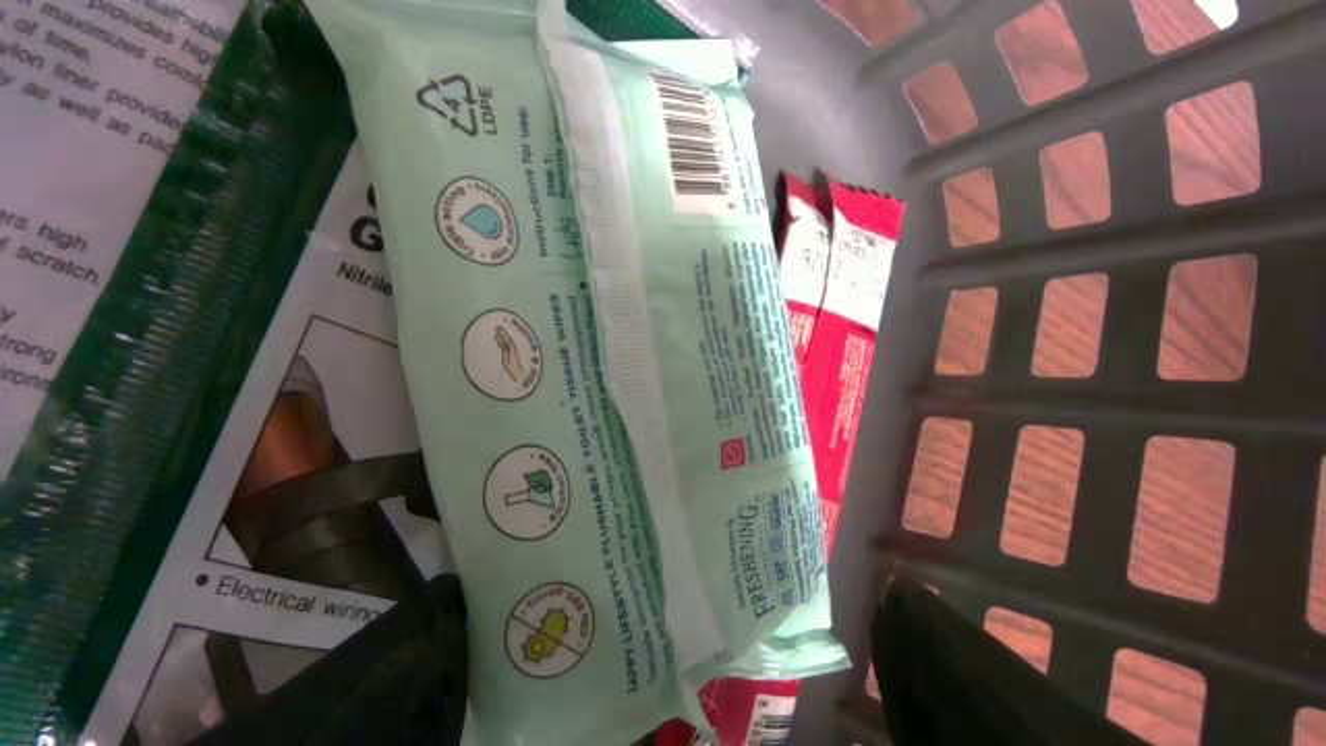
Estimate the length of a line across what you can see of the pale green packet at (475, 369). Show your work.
Real span ≈ 2.7 cm
Edge pixels: (409, 385), (595, 342)
Span in the image = sqrt((595 - 409)^2 + (385 - 342)^2) = 191 px
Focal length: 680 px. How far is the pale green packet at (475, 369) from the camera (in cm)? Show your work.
Distance = focal length * real span / span in the image = 680 * 2.7 / 191 = 9.6 cm
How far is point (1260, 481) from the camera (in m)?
0.102
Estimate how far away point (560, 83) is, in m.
0.100
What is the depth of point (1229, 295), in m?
0.113
